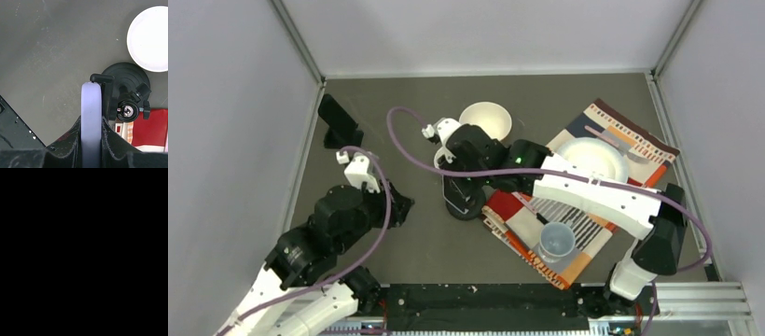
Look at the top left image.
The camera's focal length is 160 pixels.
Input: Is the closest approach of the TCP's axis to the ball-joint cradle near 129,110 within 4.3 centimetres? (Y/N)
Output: N
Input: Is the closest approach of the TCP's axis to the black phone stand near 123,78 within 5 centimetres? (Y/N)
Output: N
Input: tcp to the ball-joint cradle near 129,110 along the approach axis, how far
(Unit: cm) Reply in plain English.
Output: The fingertips would draw level with the ball-joint cradle near 129,110 after a forward move of 6.3 centimetres.
